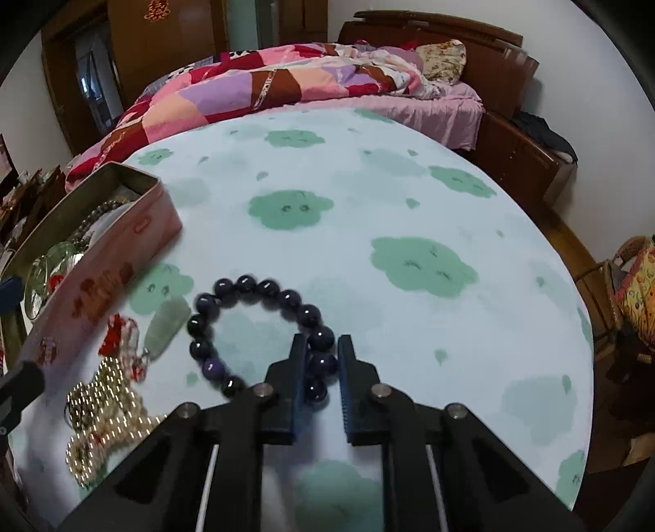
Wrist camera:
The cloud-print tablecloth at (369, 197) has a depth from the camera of one hundred eighty-seven millimetres.
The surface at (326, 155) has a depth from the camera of two hundred twenty-two millimetres.
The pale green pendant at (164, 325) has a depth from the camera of one hundred thirty-two millimetres.
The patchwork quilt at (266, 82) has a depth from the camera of six hundred sixty-one millimetres.
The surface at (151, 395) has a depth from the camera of one hundred seven millimetres.
